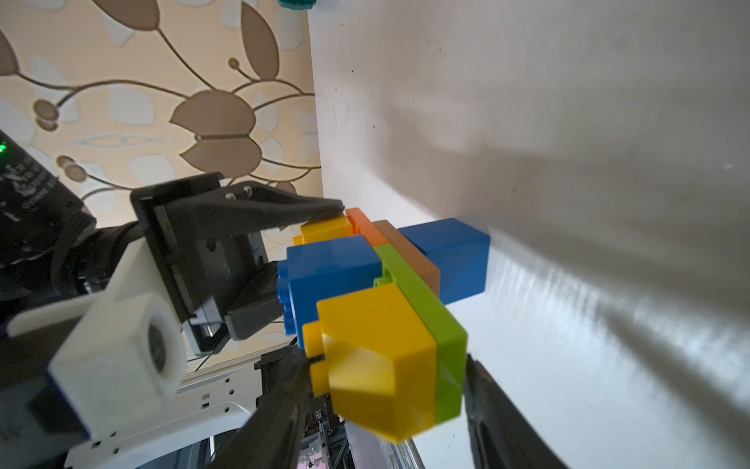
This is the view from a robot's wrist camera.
the blue brick at pixel (x=454, y=245) axial distance ahead of gripper (centimeters): 4.8
claw alignment to the yellow brick at pixel (x=379, y=342) (centimeters): 0.0 right / 2.7 up
left-right and up-down from the gripper's centerline to the blue brick at pixel (x=454, y=245) (centimeters): 3.6 right / 2.6 up
the yellow brick at pixel (x=379, y=342) range from camera (centimeters): 7.6
